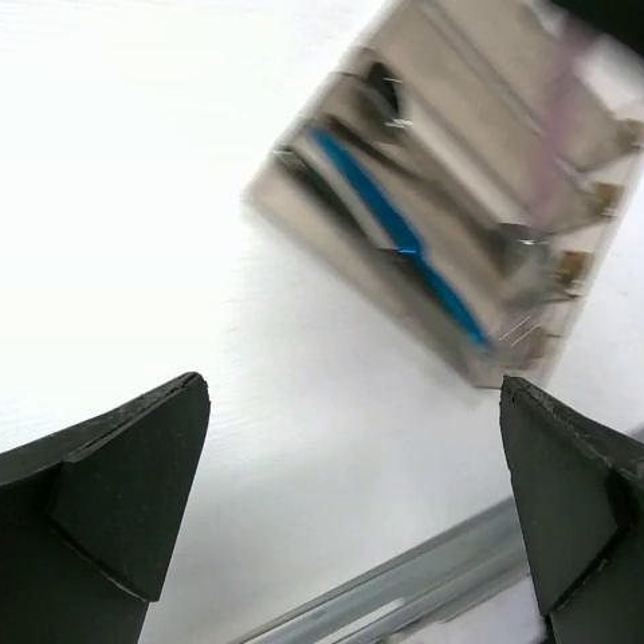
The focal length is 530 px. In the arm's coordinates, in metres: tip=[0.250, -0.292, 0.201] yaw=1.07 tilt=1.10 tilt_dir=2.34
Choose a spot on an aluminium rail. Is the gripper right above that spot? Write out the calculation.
Aluminium rail: at (395, 591)
Spot straight below the gripper: (204, 391)
Gap right in the image ~ 0.136 m
Gap up in the image ~ -0.136 m
Image right, in the arm's axes = (cos(yaw), sin(yaw)) = (cos(1.07), sin(1.07)) = (0.480, 0.877)
Image up, in the arm's axes = (-sin(yaw), cos(yaw)) = (-0.877, 0.480)
Move = gap right * image right + gap up * image up = 0.136 * (0.480, 0.877) + (-0.136) * (-0.877, 0.480) = (0.185, 0.054) m
Goal = tip + move = (0.250, -0.292) + (0.185, 0.054) = (0.435, -0.238) m
Distance to move = sqrt(0.185**2 + 0.054**2) = 0.193 m
Lined up (within 0.02 m)? 0.193 >= 0.02, so no
